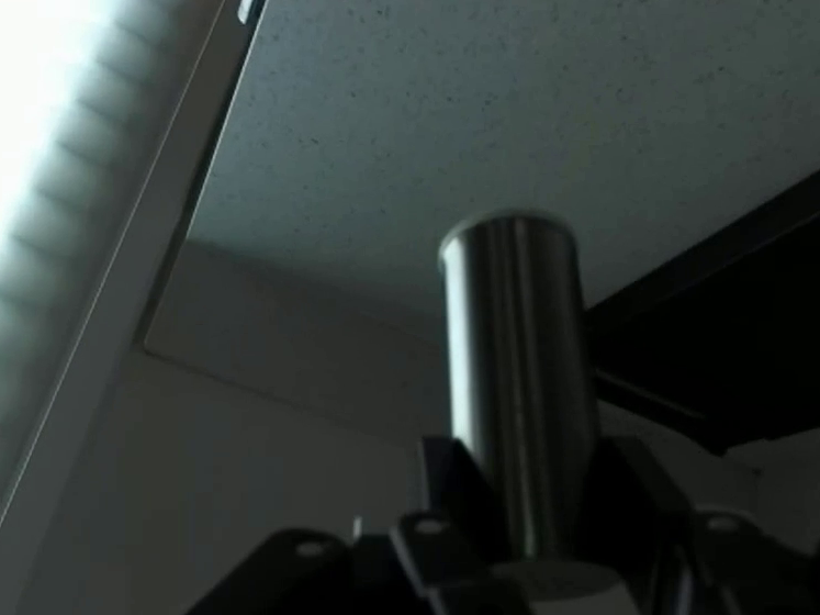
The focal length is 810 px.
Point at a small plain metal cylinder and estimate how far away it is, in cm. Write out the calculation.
Position in the image: (519, 364)
Endpoints: (509, 214), (537, 597)
Size in the image = √((537 − 509)² + (597 − 214)²) = 384 px
Physical size ≈ 8.4 cm
Depth = focal length × physical size ÷ size in the image = 810 × 8.4 ÷ 384 = 17.7 cm
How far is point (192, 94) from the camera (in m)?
0.795
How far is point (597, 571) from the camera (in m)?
0.149
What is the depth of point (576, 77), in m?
0.426
